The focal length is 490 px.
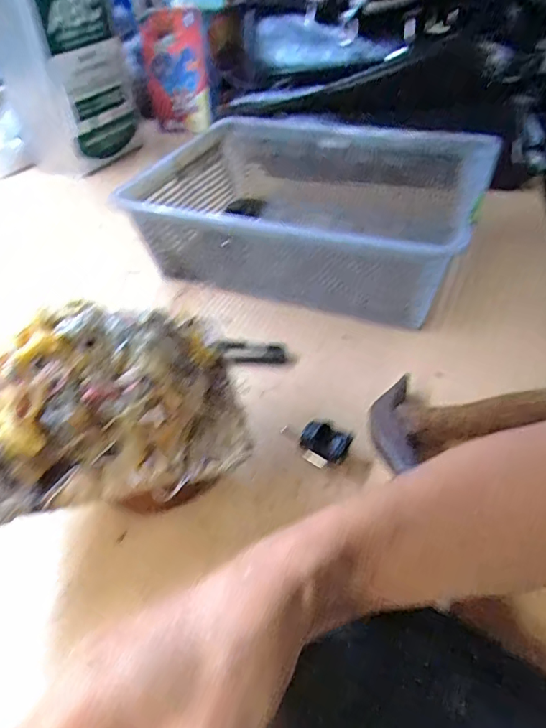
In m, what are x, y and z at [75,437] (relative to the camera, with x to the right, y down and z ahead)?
(-0.090, 0.034, 0.226)

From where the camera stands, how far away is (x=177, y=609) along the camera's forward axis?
15.9 centimetres

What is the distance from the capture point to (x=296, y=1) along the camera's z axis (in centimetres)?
65.0

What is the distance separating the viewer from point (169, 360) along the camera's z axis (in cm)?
24.4

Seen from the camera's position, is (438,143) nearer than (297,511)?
No

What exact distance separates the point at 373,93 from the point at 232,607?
2.037ft

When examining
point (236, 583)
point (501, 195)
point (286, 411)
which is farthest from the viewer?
point (501, 195)

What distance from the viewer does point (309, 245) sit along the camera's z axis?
379 mm

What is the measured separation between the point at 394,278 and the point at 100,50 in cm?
56.3

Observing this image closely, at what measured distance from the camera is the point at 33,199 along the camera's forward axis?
64.3 centimetres

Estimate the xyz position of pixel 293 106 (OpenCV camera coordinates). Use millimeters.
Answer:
(23, -290, 557)

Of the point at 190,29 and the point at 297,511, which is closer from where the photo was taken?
the point at 297,511

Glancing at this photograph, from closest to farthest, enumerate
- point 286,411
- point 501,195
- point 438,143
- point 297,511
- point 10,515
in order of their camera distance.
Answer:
point 10,515 < point 297,511 < point 286,411 < point 438,143 < point 501,195

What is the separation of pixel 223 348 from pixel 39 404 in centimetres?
20.0

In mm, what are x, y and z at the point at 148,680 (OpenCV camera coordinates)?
(-36, 92, 144)

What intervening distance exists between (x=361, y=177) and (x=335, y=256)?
0.752 feet

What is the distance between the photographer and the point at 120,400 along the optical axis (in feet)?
0.751

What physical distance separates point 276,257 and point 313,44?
404 mm

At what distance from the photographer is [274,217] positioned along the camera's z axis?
1.964ft

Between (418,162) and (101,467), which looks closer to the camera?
(101,467)

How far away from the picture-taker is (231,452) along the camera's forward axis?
24.6 cm

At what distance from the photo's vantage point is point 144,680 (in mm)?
144

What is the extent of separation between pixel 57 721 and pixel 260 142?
0.565 metres
